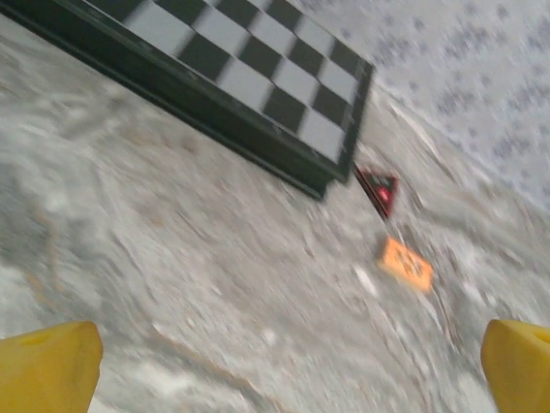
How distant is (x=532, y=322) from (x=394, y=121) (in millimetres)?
299

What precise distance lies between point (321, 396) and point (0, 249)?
0.242 metres

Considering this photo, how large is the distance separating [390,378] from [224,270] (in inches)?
6.89

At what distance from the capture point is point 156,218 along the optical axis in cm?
28.4

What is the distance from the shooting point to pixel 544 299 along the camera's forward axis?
0.488m

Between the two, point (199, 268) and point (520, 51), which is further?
point (520, 51)

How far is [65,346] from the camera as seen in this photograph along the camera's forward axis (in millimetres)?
82

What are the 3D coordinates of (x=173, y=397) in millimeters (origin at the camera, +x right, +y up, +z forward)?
(-65, -122, 245)

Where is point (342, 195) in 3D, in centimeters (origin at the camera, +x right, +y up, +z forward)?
(6.8, 1.1, 38.4)

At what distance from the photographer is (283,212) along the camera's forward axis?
34.1 cm

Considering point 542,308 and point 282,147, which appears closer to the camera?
point 282,147

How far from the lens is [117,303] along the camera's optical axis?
25.0 cm

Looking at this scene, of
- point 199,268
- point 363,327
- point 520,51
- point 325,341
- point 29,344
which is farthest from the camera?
point 520,51

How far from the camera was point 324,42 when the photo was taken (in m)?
0.402

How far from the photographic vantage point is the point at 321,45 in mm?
398

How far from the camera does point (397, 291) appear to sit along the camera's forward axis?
37.0 centimetres

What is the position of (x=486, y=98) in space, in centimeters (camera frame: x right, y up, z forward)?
(27.9, 14.2, 48.8)

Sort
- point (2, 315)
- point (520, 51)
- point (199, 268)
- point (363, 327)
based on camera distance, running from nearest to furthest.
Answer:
point (2, 315) < point (199, 268) < point (363, 327) < point (520, 51)

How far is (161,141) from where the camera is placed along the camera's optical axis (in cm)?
31.1

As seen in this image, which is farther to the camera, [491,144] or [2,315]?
[491,144]

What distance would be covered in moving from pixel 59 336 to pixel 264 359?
8.71 inches

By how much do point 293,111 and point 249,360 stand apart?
208mm

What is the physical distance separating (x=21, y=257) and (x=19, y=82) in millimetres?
130
